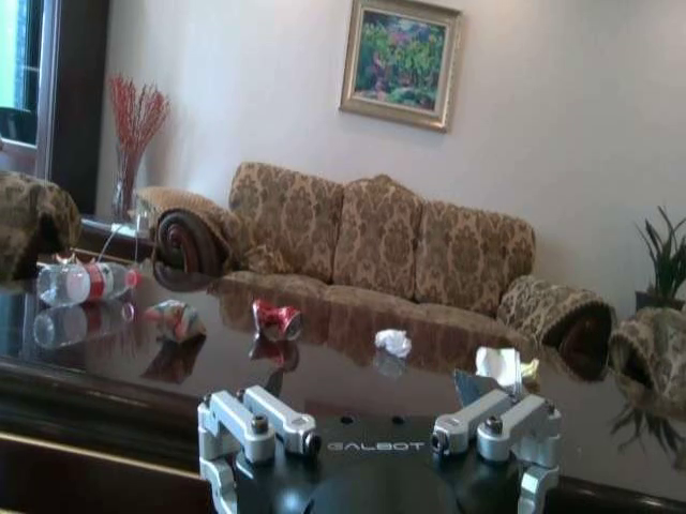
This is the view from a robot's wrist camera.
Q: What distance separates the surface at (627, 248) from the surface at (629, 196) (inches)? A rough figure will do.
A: 11 in.
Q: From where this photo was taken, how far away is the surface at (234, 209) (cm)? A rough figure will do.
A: 224 cm.
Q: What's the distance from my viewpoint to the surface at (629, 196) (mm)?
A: 2461 mm.
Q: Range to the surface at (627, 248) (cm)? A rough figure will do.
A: 247 cm.
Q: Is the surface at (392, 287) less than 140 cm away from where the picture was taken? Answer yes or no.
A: No.
